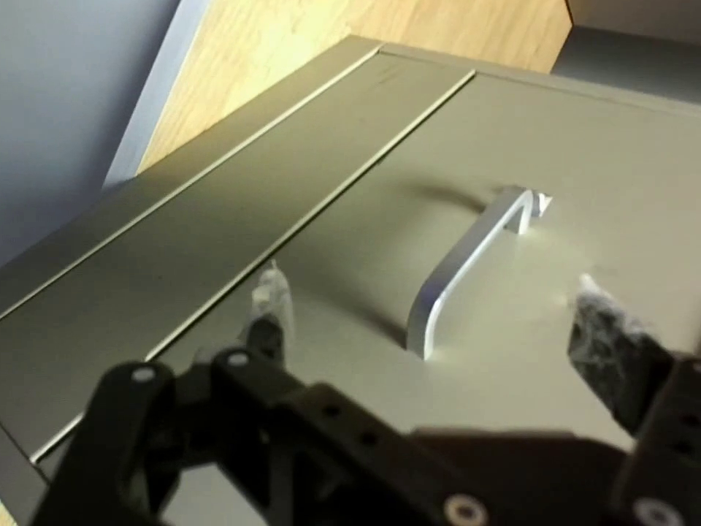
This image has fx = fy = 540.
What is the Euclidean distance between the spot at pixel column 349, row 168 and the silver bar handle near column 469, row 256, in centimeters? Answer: Roughly 11 cm.
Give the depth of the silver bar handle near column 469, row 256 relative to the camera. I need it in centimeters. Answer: Roughly 22 cm.
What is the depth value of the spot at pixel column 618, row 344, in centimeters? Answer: Roughly 14 cm.
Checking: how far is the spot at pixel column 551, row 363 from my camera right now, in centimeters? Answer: Roughly 21 cm.
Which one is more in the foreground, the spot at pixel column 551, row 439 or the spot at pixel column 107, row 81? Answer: The spot at pixel column 551, row 439.
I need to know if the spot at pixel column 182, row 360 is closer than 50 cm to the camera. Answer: Yes.
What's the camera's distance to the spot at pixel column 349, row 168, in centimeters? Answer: Roughly 31 cm.
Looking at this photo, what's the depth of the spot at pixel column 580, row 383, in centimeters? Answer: Roughly 20 cm.
